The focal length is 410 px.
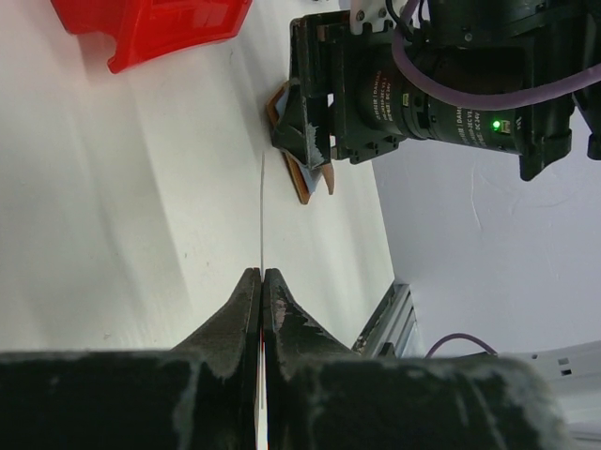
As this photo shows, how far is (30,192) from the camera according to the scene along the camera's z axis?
0.523 feet

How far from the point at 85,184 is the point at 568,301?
2.368ft

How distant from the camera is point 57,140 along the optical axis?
0.174 meters

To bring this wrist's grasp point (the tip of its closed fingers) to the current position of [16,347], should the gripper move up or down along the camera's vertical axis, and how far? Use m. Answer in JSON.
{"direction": "down", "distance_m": 0.028}

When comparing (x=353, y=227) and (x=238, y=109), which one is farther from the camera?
(x=353, y=227)

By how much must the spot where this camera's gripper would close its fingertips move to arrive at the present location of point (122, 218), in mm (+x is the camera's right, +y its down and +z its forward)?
(-77, -22, 52)

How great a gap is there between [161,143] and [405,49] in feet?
0.500

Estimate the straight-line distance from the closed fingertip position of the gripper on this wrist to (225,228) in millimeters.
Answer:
138

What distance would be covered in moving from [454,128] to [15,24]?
21.9cm

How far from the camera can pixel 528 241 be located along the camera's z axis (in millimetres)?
668

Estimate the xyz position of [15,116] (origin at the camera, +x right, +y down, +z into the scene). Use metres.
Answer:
(-0.118, -0.045, 0.158)

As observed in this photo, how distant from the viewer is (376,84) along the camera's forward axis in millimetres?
257

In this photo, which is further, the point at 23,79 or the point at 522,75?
the point at 522,75

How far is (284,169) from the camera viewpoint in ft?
1.235

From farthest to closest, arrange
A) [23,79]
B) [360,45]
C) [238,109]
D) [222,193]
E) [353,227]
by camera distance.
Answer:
[353,227], [238,109], [222,193], [360,45], [23,79]

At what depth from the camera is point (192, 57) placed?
274 millimetres

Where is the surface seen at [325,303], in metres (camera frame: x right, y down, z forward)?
(0.024, 0.080, 0.418)

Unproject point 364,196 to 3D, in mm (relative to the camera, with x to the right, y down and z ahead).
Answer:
(93, -42, 605)

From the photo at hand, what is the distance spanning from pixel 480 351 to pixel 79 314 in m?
0.727

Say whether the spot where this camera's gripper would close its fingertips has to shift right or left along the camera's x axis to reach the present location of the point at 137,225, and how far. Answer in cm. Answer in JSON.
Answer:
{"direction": "left", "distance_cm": 7.2}

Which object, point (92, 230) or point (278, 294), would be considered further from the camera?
point (92, 230)

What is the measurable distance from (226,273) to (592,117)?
0.711ft

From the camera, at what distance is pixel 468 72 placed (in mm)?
215

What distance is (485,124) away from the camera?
0.215 m

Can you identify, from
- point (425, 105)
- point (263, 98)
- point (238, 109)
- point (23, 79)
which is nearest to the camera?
point (23, 79)

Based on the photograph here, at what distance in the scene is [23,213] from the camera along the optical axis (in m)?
0.155

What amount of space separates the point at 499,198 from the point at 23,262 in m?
0.669
